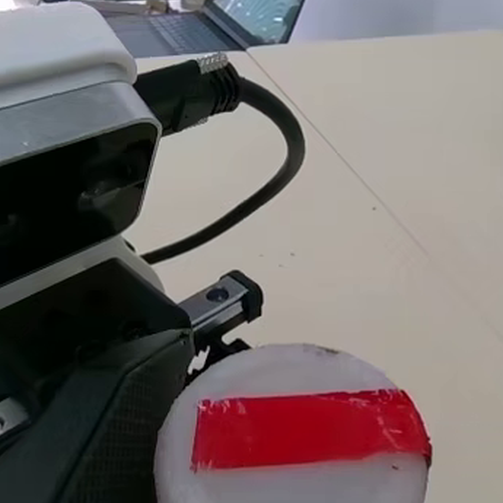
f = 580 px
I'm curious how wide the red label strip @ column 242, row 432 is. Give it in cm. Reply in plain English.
The width of the red label strip @ column 242, row 432 is 1.0 centimeters.
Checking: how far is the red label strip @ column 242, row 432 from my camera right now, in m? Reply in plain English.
The red label strip @ column 242, row 432 sits 0.083 meters from the camera.
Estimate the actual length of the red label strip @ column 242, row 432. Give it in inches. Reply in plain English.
From one end to the other, the red label strip @ column 242, row 432 is roughly 1.3 inches.
